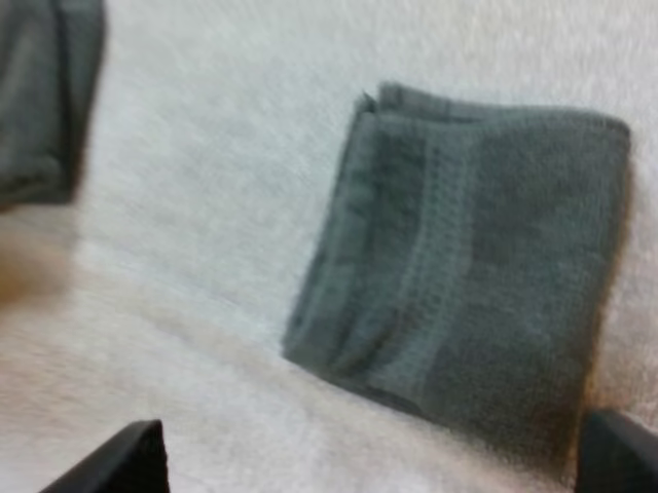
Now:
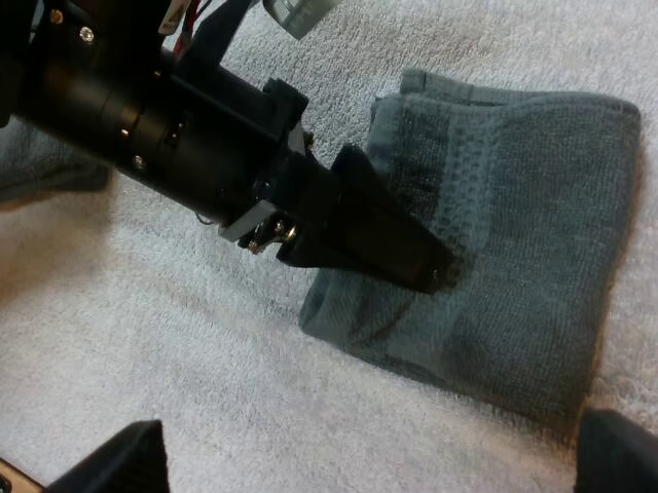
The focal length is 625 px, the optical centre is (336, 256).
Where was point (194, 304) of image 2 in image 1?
[171, 328]
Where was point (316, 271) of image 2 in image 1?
[297, 294]
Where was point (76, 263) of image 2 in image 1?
[45, 282]
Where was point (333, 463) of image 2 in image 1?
out of view
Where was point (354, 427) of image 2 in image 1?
[339, 461]
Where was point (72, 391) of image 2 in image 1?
[45, 418]
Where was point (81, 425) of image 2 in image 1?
[56, 453]
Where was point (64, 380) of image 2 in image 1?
[36, 406]
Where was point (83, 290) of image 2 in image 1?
[53, 310]
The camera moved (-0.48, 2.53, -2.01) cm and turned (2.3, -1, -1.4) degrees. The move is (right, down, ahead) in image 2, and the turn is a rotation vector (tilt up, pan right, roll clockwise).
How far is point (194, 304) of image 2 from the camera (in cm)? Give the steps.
Match in image 1: (171, 328)
Lens distortion: small
With the camera's turn undone = (171, 328) rotated by (-2.3, 1, 1.4) degrees = (180, 349)
Parallax in y = 349 - 304 = 45 px
Pixels from centre = 349 - 256 = 93 px
Depth = (focal length * move down - pixels from centre * move ahead) / parallax = (625 * 2.53 - 93 * (-2.01)) / 45 = (1581.25 - (-186.93)) / 45 = 1768.18 / 45 = 39.3 cm
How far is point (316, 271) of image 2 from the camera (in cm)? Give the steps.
Match in image 1: (297, 294)
Lens distortion: small
With the camera's turn undone = (297, 294) rotated by (-2.3, 1, 1.4) degrees = (307, 318)
Parallax in y = 318 - 271 = 47 px
Pixels from centre = 318 - 256 = 62 px
Depth = (focal length * move down - pixels from centre * move ahead) / parallax = (625 * 2.53 - 62 * (-2.01)) / 47 = (1581.25 - (-124.62)) / 47 = 1705.87 / 47 = 36.3 cm
